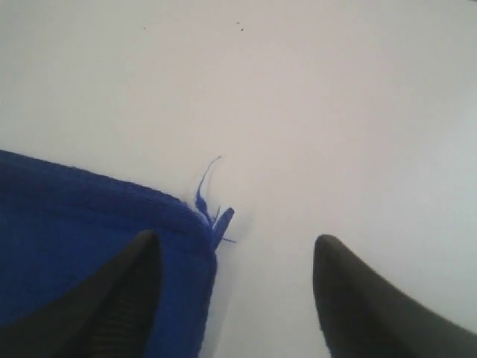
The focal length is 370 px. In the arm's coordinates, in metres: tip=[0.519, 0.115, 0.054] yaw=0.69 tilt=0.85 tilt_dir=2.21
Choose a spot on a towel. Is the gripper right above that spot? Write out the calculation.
Towel: pixel (74, 209)
Spot straight below the gripper: (226, 289)
Gap right in the picture ≈ -0.072 m
Gap up in the picture ≈ 0.034 m
Picture right, in the arm's axes = (cos(yaw), sin(yaw)) = (cos(0.69), sin(0.69)) = (0.771, 0.637)
Picture up, in the arm's axes = (-sin(yaw), cos(yaw)) = (-0.637, 0.771)
Move = gap right · picture right + gap up · picture up = -0.072 · (0.771, 0.637) + 0.034 · (-0.637, 0.771) = (-0.077, -0.020) m
Goal = tip + move = (0.519, 0.115) + (-0.077, -0.020) = (0.442, 0.095) m
Distance to move = √((-0.077)² + (-0.020)²) = 0.080 m
Lined up (within 0.02 m)? 0.080 ≥ 0.02, so no
